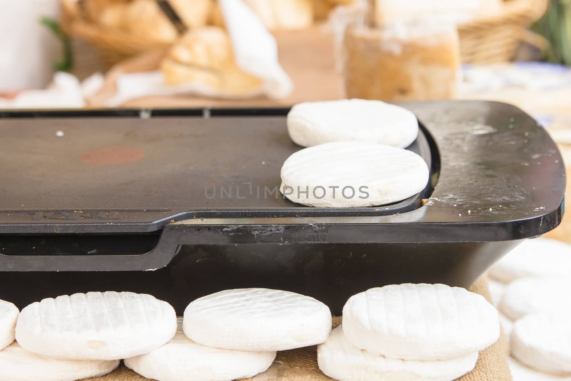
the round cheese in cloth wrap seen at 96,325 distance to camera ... 54 cm
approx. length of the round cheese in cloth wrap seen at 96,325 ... 10 cm
